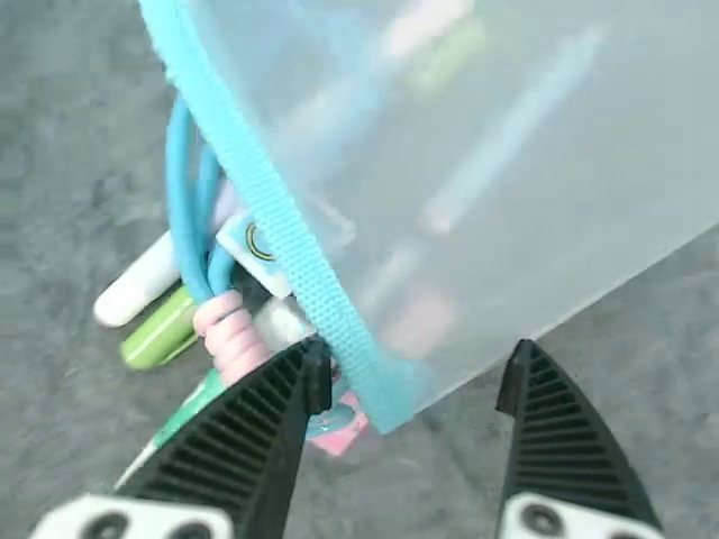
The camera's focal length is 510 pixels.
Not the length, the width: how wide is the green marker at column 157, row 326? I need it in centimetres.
1.4cm
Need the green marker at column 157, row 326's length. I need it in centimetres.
2.6cm
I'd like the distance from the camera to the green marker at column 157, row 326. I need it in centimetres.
14.9cm
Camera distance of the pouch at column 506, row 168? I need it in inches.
6.2in
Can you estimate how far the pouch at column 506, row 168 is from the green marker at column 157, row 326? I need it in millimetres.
115mm
